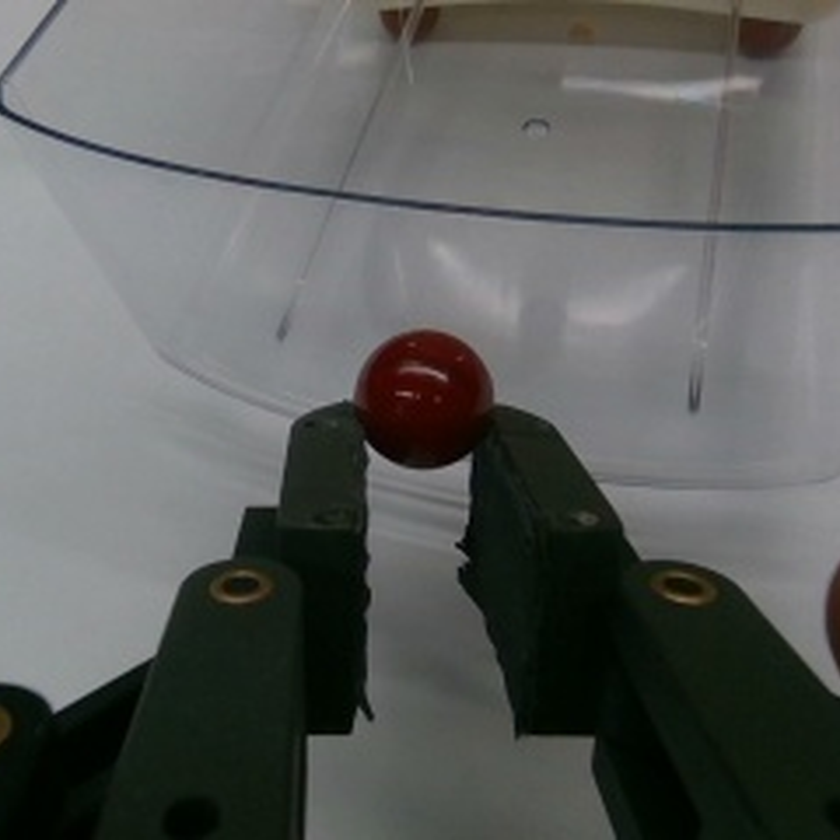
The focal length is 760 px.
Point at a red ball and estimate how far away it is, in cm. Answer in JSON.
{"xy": [421, 397], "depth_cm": 9.2}
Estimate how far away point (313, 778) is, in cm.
11.8
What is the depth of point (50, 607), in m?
0.140
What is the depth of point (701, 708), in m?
0.055
